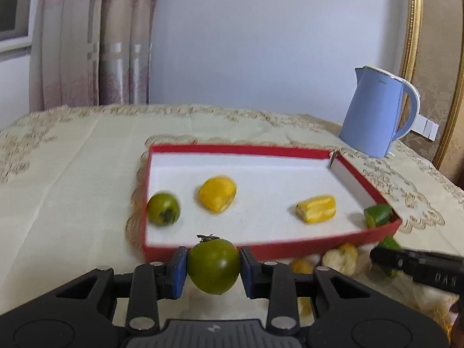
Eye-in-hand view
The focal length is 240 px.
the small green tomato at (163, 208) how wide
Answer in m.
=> 0.033 m
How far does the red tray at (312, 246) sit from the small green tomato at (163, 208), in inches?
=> 5.9 in
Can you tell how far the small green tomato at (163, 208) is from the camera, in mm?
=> 228 mm
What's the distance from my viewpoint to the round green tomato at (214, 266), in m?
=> 0.129 m
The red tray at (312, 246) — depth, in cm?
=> 21.7 cm
